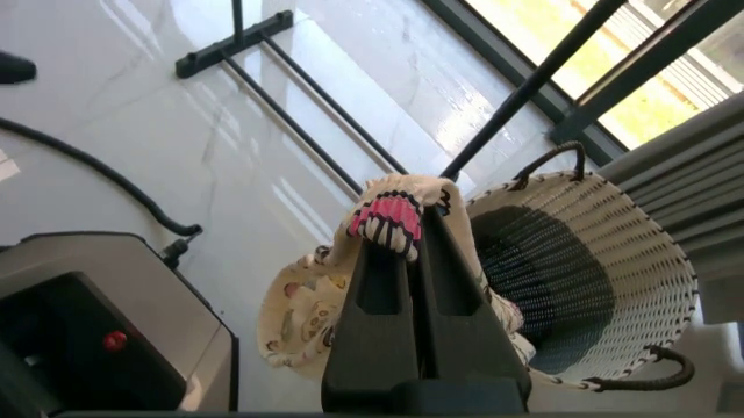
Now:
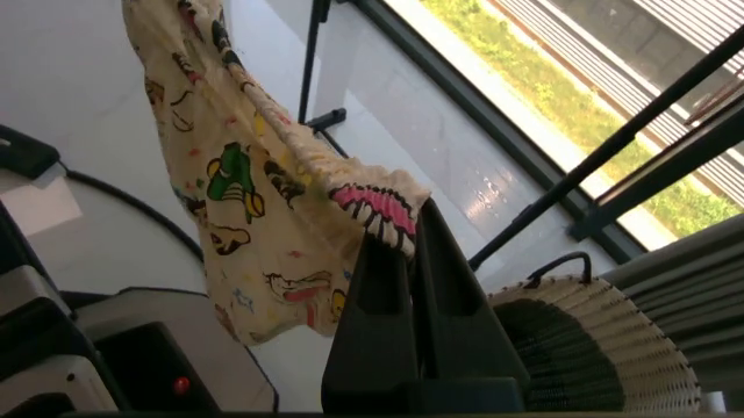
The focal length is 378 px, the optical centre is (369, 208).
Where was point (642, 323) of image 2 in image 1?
[637, 218]
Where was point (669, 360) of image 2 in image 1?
[664, 255]
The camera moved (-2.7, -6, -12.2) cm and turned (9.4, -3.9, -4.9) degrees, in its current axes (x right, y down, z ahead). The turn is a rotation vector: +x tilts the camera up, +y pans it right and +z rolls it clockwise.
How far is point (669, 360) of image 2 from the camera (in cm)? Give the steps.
Same point in image 1: (664, 255)
Lens distortion: small
Without the rotation = (664, 255) rotated by (-9.4, 3.9, 4.9) degrees = (713, 354)
Parallax in x = 713 - 669 = 44 px
Pixels from centre = 713 - 369 = 344 px
Depth = (focal length * move right - pixels from centre * move ahead) / parallax = (378 * (-2.7) - 344 * (-12.2)) / 44 = (-1020.6 - (-4196.8)) / 44 = 3176.2 / 44 = 72.2 cm
